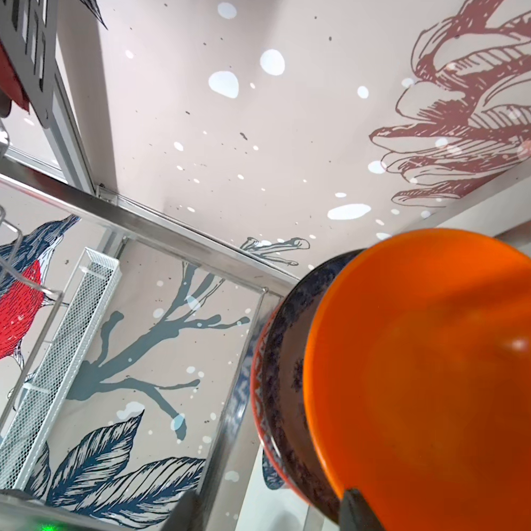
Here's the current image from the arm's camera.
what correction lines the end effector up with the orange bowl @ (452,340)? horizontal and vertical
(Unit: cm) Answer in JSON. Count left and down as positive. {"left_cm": -7.7, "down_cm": -0.7}
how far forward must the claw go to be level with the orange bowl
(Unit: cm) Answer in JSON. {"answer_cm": 6.4}
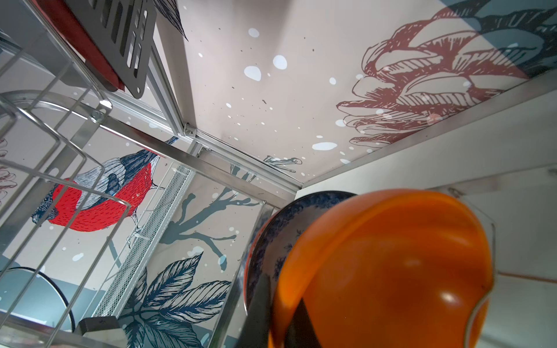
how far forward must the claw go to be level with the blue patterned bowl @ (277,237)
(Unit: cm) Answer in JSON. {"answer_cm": 3.9}
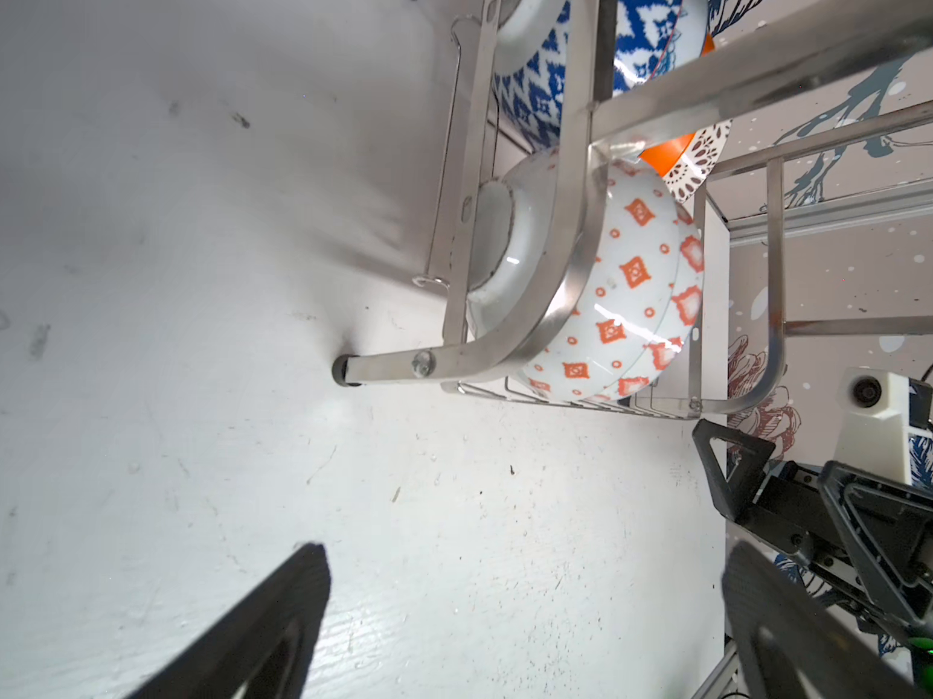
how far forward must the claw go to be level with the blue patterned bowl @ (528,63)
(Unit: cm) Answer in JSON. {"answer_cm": 16.1}
